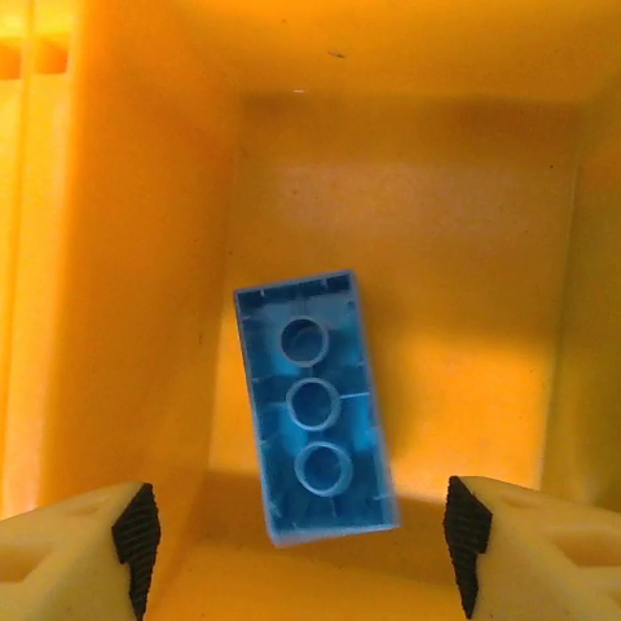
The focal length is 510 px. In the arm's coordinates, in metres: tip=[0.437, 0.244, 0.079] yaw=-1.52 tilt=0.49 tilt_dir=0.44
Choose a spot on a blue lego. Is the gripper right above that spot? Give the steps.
Blue lego: pixel (325, 472)
Where the gripper would land: (329, 450)
Offset right in the picture: about -0.001 m
Offset up in the picture: about -0.006 m
Picture right, in the arm's axes = (cos(yaw), sin(yaw)) = (cos(-1.52), sin(-1.52)) = (0.051, -0.999)
Picture up, in the arm's axes = (-sin(yaw), cos(yaw)) = (0.999, 0.051)
Move = offset right * picture right + offset up * picture up = -0.001 * (0.051, -0.999) + (-0.006) * (0.999, 0.051) = (-0.006, 0.001) m
Target = tip + move = (0.437, 0.244) + (-0.006, 0.001) = (0.431, 0.245) m
Distance to move = sqrt((-0.006)^2 + 0.001^2) = 0.006 m
Lined up (within 0.02 m)? 0.006 < 0.02, so yes
